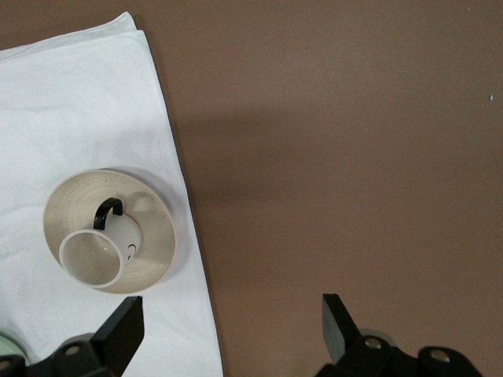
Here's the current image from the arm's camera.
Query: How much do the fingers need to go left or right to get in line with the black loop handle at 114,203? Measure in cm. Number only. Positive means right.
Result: -20.0
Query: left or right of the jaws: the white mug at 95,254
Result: left
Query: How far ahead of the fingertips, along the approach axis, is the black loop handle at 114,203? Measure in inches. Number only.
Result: 12.0
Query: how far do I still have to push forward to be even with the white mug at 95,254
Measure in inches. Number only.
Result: 13.8
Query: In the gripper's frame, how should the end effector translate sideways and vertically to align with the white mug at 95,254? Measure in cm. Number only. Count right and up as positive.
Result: (-25.8, -9.3)
